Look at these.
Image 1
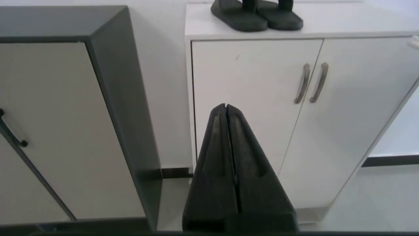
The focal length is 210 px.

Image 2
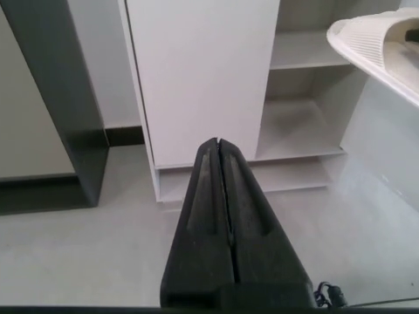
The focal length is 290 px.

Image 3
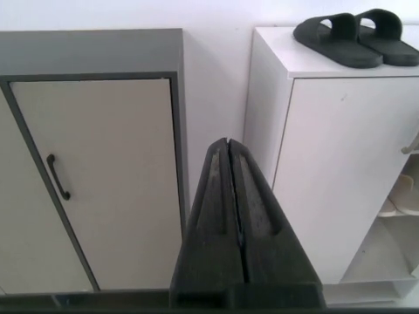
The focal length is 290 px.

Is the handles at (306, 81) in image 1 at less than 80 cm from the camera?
Yes.
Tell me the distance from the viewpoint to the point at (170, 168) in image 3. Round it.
53 cm.
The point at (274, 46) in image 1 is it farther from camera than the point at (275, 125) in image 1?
No.
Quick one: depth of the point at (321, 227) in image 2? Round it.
75 cm.
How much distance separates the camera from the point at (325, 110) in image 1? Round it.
52 cm.
